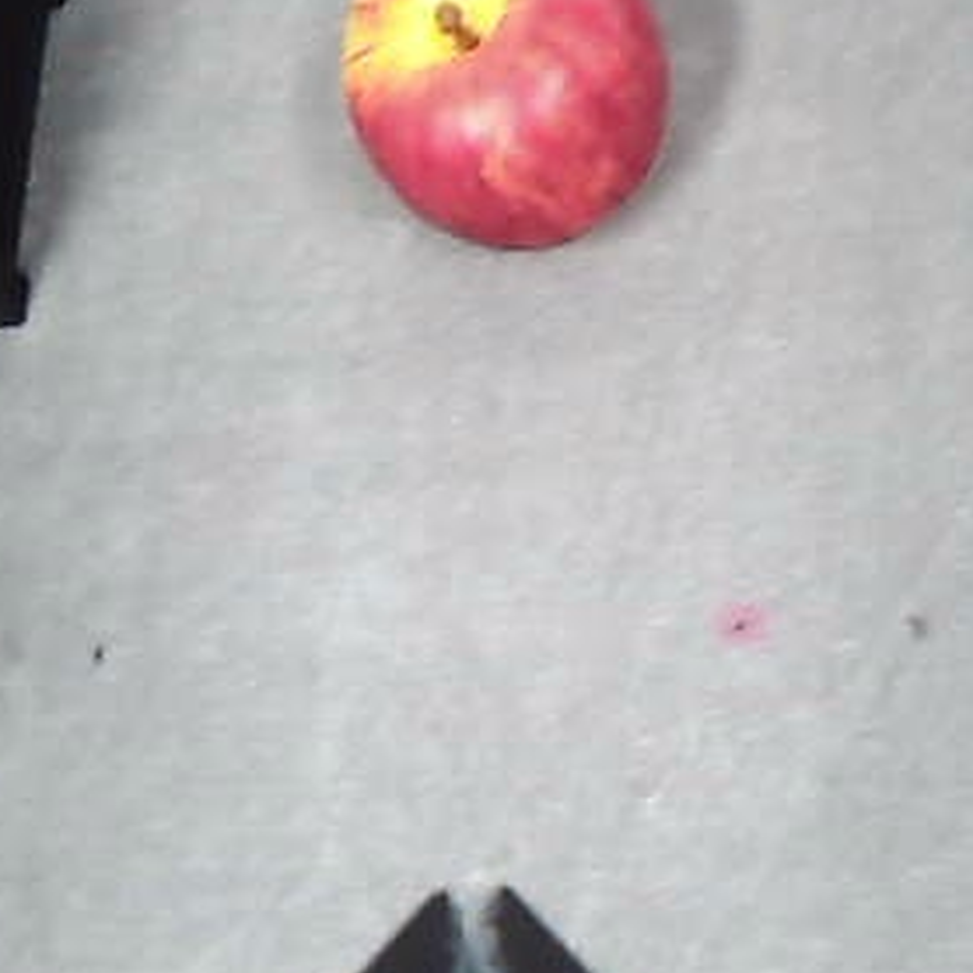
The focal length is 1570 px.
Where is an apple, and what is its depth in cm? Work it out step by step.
Location: (502, 36)
Opposite edges: (344, 70), (666, 70)
Apparent size = 666 − 344 = 322 px
Real size ≈ 7.2 cm
Distance = focal length × real size ÷ apparent size = 1570 × 7.2 ÷ 322 = 35.1 cm
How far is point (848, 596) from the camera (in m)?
0.347
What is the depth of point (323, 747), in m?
0.373
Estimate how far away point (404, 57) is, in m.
0.347
